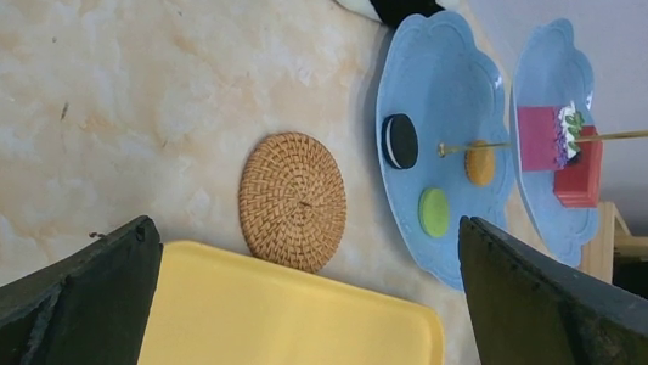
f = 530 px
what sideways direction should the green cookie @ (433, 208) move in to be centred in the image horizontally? Left.
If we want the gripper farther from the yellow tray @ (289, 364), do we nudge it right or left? Right.
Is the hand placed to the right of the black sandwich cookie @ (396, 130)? No.
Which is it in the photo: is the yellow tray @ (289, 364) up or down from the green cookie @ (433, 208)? Down.
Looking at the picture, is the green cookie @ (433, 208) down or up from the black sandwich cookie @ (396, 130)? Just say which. Down.
